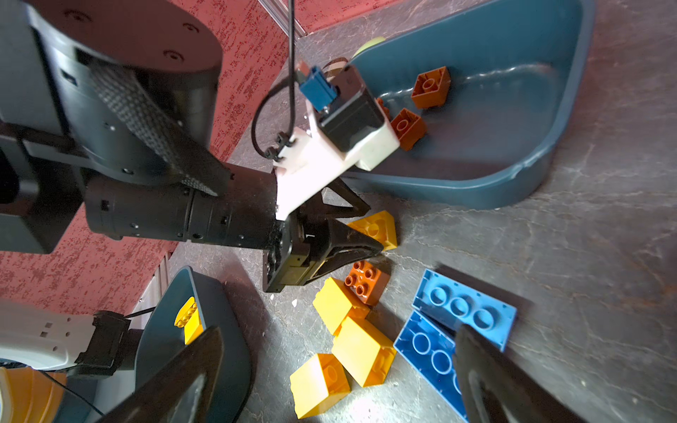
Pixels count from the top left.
I need to know which of the spot at pixel [569, 390] and the spot at pixel [208, 331] is farther from the camera.
[a] the spot at pixel [208, 331]
[b] the spot at pixel [569, 390]

b

I need to know which of the spot at pixel [463, 300] and the spot at pixel [207, 396] is farther from the camera.
[a] the spot at pixel [207, 396]
[b] the spot at pixel [463, 300]

b

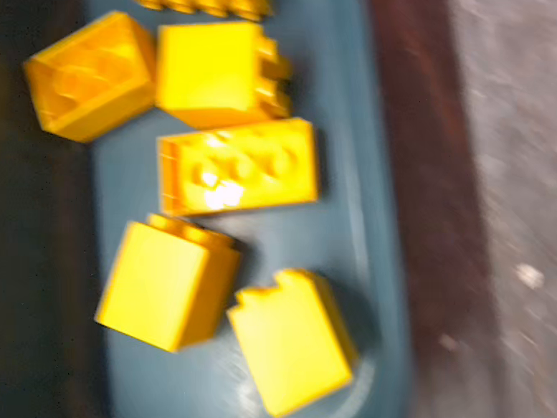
I need to know which of the spot at pixel [515, 133] and the spot at pixel [283, 17] is farther from the camera.
[a] the spot at pixel [515, 133]
[b] the spot at pixel [283, 17]

b

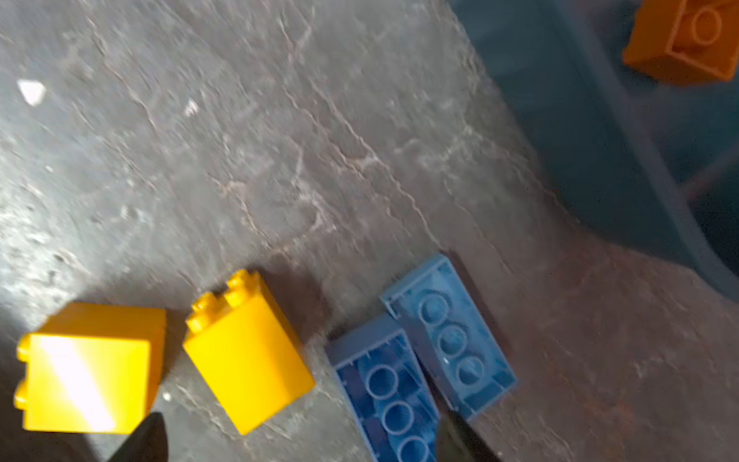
I need to know which of the spot at pixel [588, 5] and the spot at pixel [208, 176] is farther from the camera.
[a] the spot at pixel [588, 5]
[b] the spot at pixel [208, 176]

a

